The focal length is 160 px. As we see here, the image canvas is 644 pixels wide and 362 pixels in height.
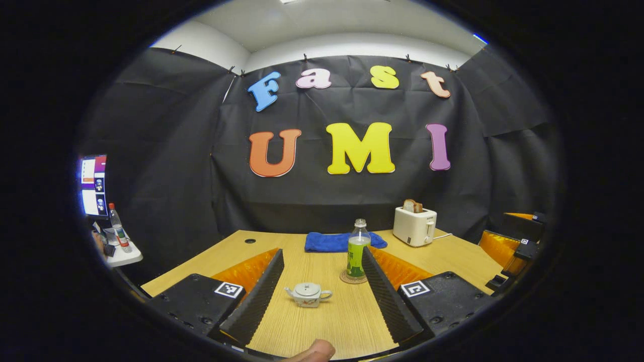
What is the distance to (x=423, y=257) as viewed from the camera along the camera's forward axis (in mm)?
430

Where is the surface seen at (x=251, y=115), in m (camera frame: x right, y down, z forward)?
(-0.455, -0.502, 0.878)

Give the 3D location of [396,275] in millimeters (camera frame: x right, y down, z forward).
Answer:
(53, 74, 88)

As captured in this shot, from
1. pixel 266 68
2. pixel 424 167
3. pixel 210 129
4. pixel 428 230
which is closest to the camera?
pixel 428 230

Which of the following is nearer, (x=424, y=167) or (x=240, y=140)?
(x=424, y=167)

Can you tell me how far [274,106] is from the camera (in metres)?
0.858

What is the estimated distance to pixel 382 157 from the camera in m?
0.732

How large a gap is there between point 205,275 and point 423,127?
1.164 metres

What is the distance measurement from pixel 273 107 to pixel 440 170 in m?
1.041

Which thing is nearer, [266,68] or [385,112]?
[385,112]

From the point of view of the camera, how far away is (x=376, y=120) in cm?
74.2

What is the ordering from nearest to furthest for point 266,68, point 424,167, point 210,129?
point 424,167
point 210,129
point 266,68

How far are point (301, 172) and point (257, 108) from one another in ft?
1.933

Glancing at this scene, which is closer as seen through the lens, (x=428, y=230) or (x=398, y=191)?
(x=428, y=230)

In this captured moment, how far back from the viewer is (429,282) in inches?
2.36

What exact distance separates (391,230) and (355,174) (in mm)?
372

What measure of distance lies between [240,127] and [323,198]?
0.708 meters

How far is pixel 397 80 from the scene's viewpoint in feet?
2.358

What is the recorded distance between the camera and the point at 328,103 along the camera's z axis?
79.1 cm

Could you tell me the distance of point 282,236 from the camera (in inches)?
29.35

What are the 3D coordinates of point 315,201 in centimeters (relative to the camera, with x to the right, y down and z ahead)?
(-3.2, 9.8, 76.9)

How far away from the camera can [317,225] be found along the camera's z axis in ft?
2.537
